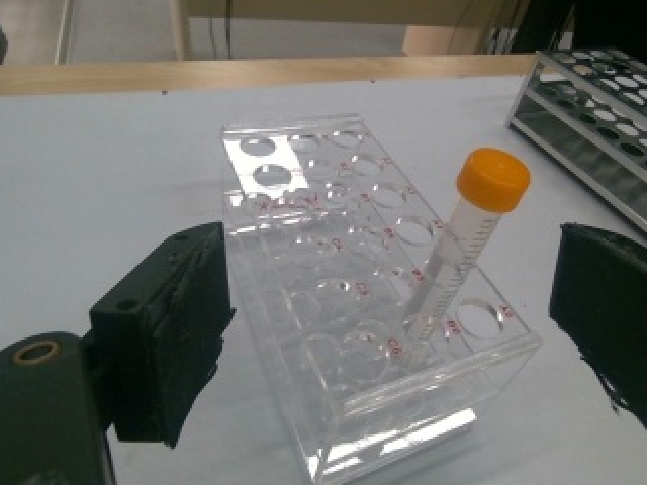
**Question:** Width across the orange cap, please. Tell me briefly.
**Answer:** In reality, the orange cap is 0.8 in wide.

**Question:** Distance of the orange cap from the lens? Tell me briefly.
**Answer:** The distance from the camera to the orange cap is 5.2 in.

